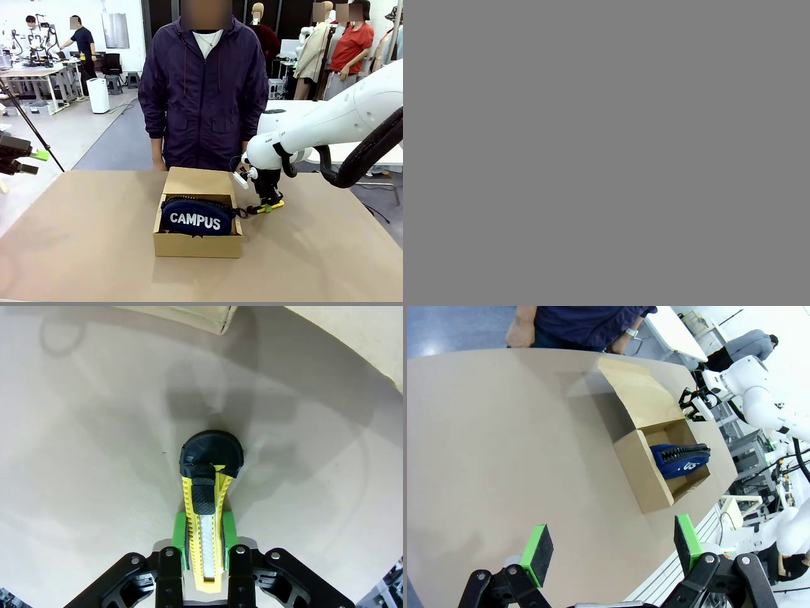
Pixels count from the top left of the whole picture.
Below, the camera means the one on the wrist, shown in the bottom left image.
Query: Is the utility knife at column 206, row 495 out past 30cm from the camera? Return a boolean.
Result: false
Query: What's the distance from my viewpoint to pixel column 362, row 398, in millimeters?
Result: ~122mm
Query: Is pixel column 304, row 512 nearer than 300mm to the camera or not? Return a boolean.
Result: true
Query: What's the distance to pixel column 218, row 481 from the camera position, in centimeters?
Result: ~13.6cm
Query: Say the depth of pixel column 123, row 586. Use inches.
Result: ~3.7in
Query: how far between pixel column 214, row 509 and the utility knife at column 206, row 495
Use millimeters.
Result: ~11mm
